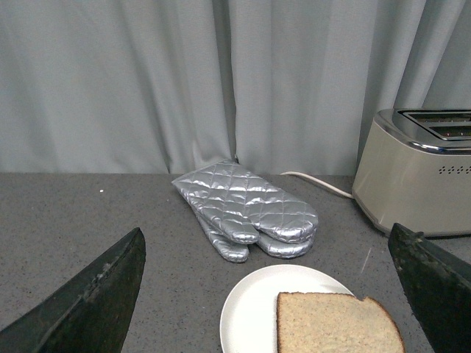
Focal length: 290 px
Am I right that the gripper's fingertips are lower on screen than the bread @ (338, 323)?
No
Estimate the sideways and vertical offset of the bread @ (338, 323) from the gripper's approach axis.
Right 11.6 cm, down 26.0 cm
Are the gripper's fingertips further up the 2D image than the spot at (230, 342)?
Yes
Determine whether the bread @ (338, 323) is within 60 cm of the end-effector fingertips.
Yes
